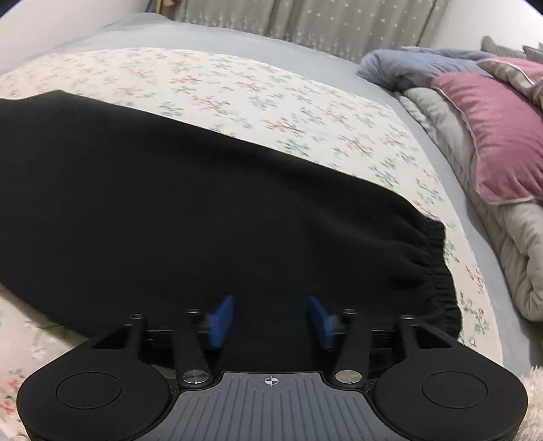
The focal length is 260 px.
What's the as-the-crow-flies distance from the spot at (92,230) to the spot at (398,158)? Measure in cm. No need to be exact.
40 cm
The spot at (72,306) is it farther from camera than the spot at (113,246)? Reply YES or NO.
NO
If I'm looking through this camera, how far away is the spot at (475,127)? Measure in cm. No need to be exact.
34 cm
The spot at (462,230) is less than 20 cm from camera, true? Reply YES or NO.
NO
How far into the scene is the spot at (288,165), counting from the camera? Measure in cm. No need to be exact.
23 cm
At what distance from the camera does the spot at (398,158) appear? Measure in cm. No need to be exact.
37 cm
